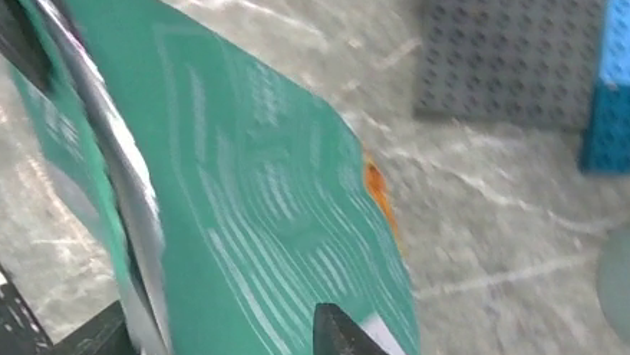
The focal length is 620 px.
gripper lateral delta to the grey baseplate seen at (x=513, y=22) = Right 20.0 centimetres.
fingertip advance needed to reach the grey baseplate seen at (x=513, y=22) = 33.4 centimetres.
